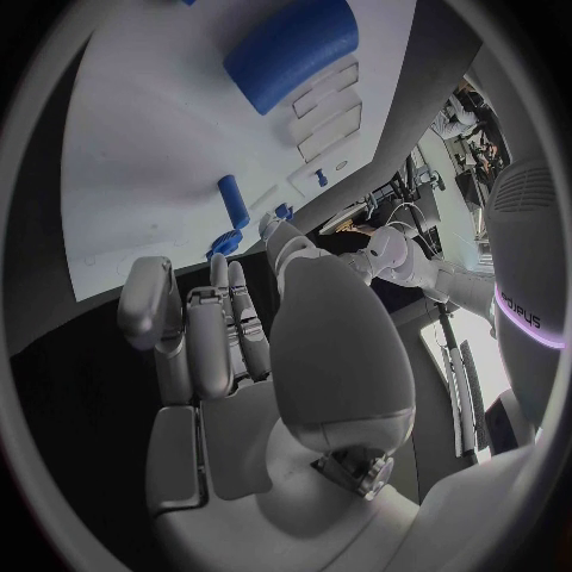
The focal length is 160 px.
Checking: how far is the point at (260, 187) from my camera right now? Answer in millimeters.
192 millimeters
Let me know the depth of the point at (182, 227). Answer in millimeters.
163 millimeters
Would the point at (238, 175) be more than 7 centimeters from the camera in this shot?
yes
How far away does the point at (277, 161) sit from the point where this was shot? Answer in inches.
6.3 inches
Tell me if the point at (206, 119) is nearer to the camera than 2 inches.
no
